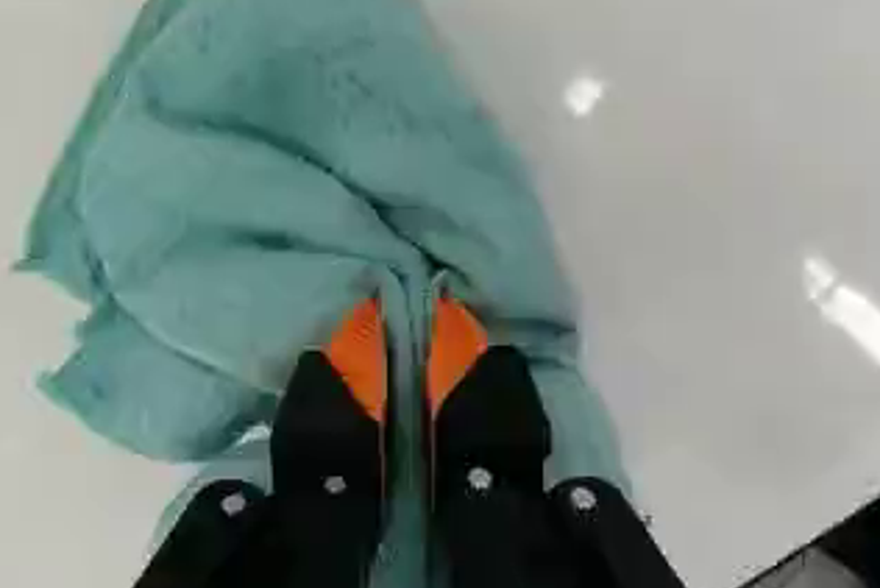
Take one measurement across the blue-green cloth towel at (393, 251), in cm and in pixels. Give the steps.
True size ≈ 12.9 cm
Opposite edges: (194, 461), (503, 137)
Size in pixels = √((503 − 194)² + (461 − 137)²) = 448 px
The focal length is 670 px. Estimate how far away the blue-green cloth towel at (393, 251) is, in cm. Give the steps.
Depth = focal length × true size ÷ size in pixels = 670 × 12.9 ÷ 448 = 19.3 cm
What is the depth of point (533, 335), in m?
0.189
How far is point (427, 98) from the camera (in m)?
0.193
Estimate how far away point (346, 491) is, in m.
0.125
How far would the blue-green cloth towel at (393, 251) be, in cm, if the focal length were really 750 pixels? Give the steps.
Depth = focal length × true size ÷ size in pixels = 750 × 12.9 ÷ 448 = 21.6 cm
